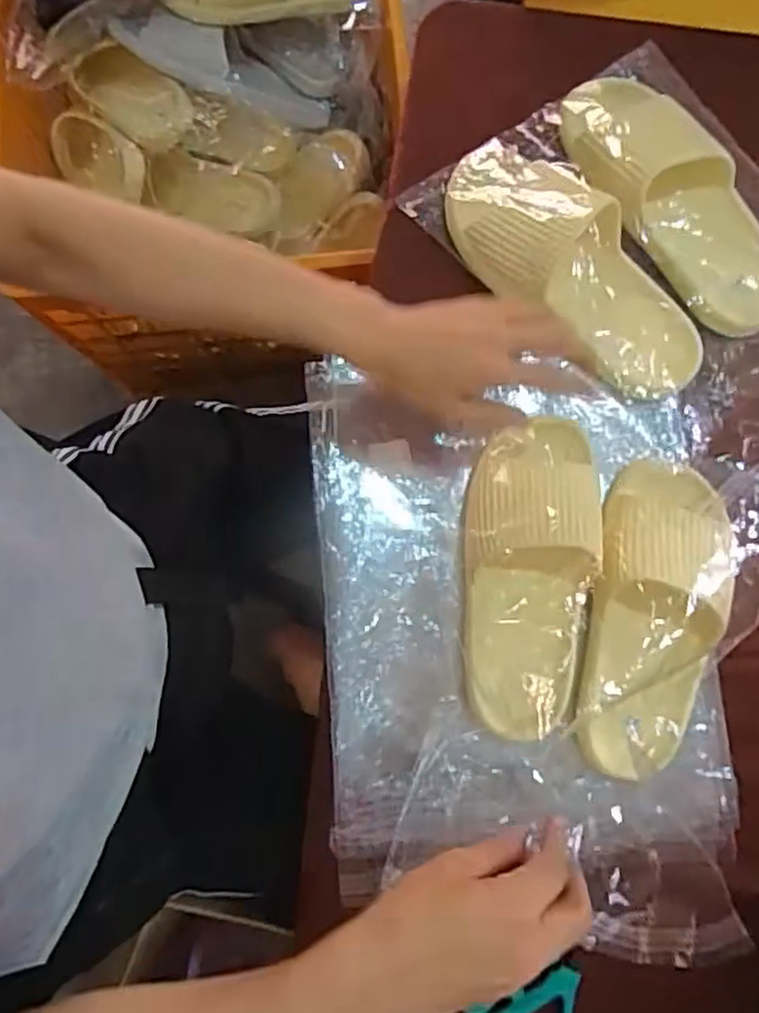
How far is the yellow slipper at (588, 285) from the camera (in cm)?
56.8
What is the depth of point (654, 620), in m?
0.48
